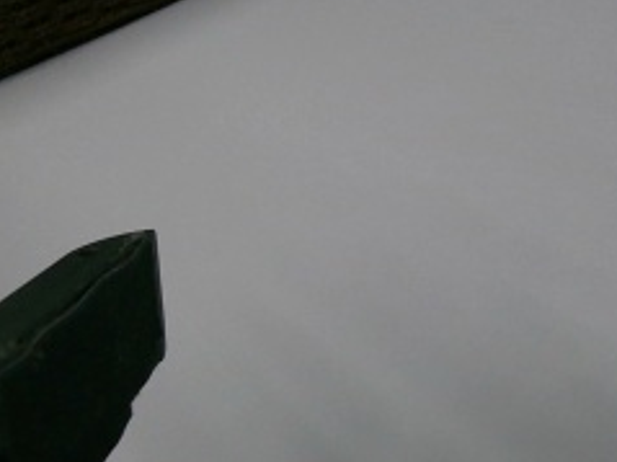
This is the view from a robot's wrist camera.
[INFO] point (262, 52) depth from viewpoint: 364 millimeters
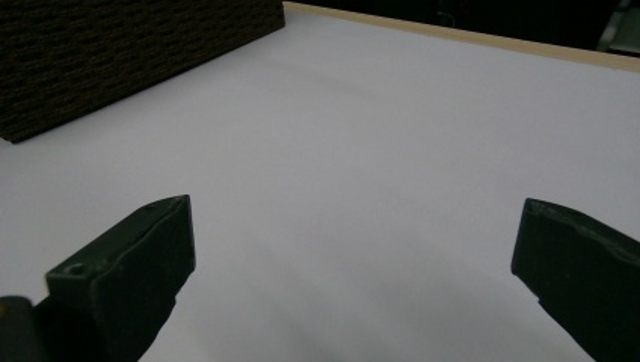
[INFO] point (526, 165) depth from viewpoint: 237 millimeters
